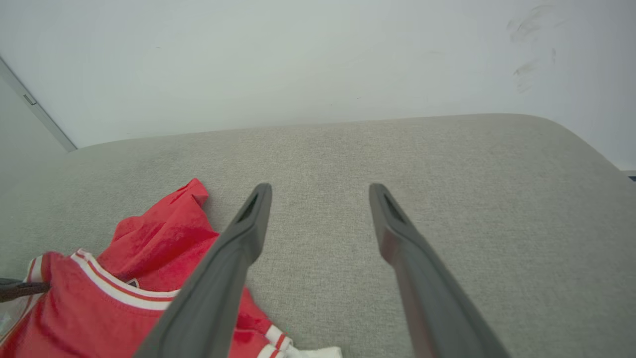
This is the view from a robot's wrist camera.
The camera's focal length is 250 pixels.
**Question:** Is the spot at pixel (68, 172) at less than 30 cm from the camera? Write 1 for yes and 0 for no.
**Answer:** 0

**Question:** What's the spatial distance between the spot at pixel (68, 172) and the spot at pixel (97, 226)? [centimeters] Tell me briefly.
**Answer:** That's roughly 27.7 cm.

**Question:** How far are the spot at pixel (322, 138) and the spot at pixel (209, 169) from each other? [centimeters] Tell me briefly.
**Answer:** Straight line: 19.3 cm.

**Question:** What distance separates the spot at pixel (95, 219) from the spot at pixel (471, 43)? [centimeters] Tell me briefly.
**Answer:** The distance is about 75.4 cm.

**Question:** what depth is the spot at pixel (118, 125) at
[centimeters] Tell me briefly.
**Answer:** About 77.1 cm.

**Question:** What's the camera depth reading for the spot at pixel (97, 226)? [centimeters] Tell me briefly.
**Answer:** 32.1 cm.

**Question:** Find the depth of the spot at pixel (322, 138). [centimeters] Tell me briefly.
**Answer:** 42.1 cm or so.

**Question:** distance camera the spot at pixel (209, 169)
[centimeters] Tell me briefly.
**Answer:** It's about 38.6 cm away.

